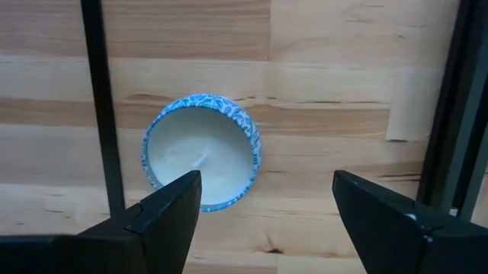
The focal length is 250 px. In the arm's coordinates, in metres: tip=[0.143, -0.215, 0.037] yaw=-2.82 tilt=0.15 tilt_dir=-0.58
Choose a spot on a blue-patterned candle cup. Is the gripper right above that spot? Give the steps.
Blue-patterned candle cup: at (202, 161)
Where the gripper would land: (272, 145)
Gap right in the image: about -0.038 m
Gap up in the image: about -0.001 m
Image right, in the arm's axes = (cos(yaw), sin(yaw)) = (cos(-2.82), sin(-2.82)) = (-0.949, -0.316)
Image up, in the arm's axes = (-sin(yaw), cos(yaw)) = (0.316, -0.949)
Move = gap right * image right + gap up * image up = -0.038 * (-0.949, -0.316) + (-0.001) * (0.316, -0.949) = (0.036, 0.013) m
Target = tip + move = (0.143, -0.215) + (0.036, 0.013) = (0.179, -0.202) m
Distance to move = sqrt(0.036^2 + 0.013^2) = 0.038 m
Lined up (within 0.02 m)? 0.038 >= 0.02, so no
